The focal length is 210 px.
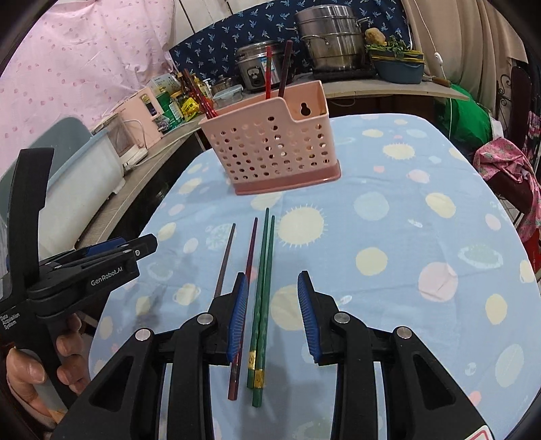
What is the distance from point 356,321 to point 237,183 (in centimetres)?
31.7

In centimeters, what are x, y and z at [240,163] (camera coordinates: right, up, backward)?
(-5.0, 10.0, -31.9)

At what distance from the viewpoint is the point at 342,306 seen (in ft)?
0.608

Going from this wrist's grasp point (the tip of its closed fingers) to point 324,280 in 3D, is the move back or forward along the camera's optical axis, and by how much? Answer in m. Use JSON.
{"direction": "forward", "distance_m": 0.081}

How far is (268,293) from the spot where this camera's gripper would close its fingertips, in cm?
9.8

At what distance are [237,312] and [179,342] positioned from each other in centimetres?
3.2

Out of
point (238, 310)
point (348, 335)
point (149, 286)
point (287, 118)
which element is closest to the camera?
point (348, 335)

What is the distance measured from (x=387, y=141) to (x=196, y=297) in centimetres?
42.6

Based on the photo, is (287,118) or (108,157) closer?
(287,118)

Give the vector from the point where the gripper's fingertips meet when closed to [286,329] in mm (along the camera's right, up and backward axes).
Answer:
(13, -63, -59)

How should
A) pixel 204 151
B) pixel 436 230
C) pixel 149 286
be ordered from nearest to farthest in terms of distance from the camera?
pixel 436 230, pixel 149 286, pixel 204 151

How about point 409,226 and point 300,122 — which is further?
point 300,122

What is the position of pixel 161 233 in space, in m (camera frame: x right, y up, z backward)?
(-0.215, -0.011, -0.370)

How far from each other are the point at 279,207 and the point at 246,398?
0.824ft

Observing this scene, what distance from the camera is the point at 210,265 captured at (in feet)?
0.905

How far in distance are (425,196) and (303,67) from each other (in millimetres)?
1178

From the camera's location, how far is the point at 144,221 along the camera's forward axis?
69.6cm

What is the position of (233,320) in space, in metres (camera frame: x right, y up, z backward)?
(-0.016, -0.039, -0.081)

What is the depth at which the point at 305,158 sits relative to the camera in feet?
0.958

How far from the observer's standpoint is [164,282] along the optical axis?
0.924 ft

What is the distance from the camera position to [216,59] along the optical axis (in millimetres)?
960

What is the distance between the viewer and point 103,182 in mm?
407

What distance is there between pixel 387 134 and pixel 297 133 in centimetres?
24.0

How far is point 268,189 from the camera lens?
34.3 centimetres

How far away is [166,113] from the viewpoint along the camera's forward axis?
0.766 m

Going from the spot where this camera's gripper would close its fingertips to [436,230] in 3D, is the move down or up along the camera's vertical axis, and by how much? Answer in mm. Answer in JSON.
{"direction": "up", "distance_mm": 33}

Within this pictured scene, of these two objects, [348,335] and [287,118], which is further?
[287,118]
